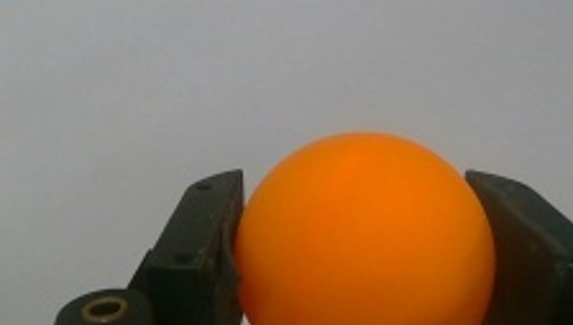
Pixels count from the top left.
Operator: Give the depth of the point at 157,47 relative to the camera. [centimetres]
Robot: 29.1 cm
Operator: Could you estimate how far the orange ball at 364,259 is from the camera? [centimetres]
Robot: 7.9 cm
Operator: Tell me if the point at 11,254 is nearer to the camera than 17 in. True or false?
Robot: true
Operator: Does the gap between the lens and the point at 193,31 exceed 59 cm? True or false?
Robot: false
